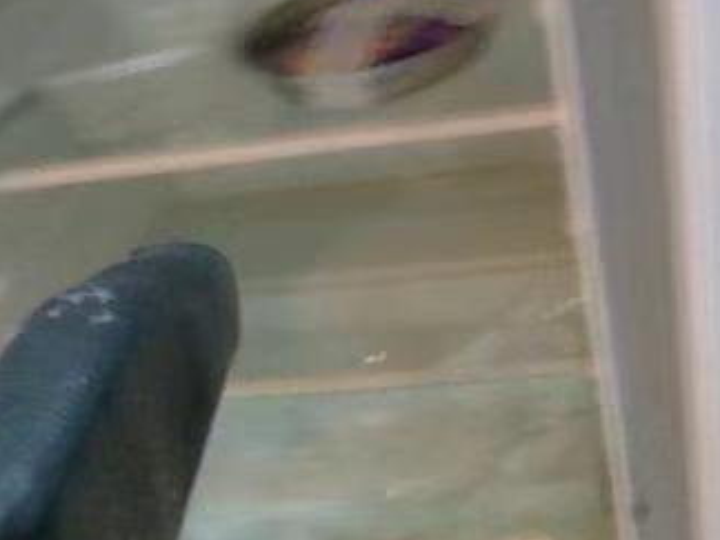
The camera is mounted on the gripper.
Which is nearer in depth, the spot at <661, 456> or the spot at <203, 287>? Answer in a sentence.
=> I'd say the spot at <203, 287>.
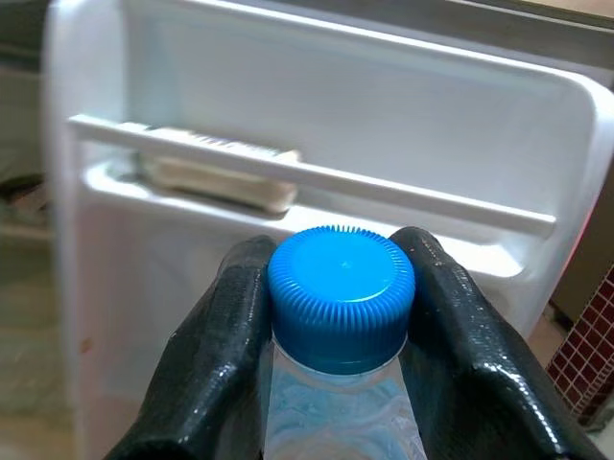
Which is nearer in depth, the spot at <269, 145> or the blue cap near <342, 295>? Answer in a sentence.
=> I'd say the blue cap near <342, 295>.
